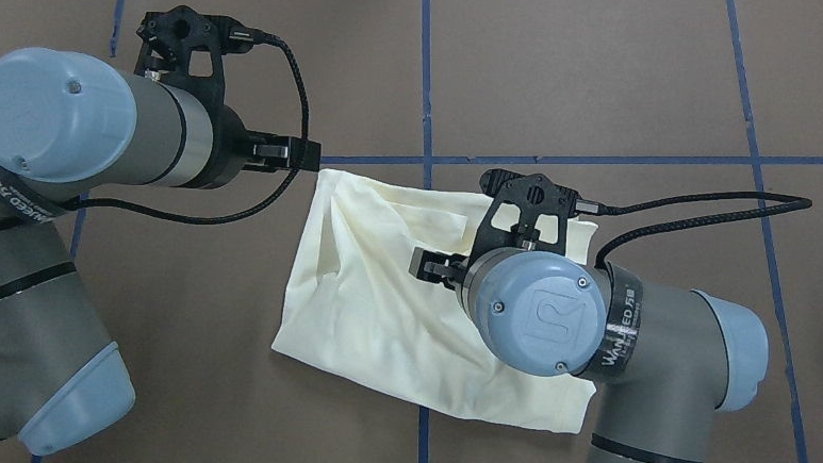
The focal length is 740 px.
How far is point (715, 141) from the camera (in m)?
0.911
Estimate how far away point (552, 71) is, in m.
0.941
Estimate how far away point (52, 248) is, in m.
0.490
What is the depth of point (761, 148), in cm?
90.5
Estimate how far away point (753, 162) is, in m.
0.901
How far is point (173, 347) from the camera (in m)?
0.817
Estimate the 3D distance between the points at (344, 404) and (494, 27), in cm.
52.0
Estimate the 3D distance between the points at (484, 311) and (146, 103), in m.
0.253
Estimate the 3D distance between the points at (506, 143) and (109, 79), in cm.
53.7
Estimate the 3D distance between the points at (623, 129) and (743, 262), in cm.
21.4
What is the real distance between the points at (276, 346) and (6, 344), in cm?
35.9
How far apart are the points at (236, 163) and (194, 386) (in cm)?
30.7
